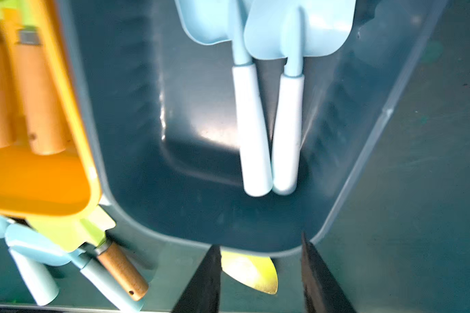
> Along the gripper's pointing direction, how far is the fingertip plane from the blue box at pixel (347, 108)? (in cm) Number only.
8.5
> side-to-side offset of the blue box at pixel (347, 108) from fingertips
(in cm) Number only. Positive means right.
5.6
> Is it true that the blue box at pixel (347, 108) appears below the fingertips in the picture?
no
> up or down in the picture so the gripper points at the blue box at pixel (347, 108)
up
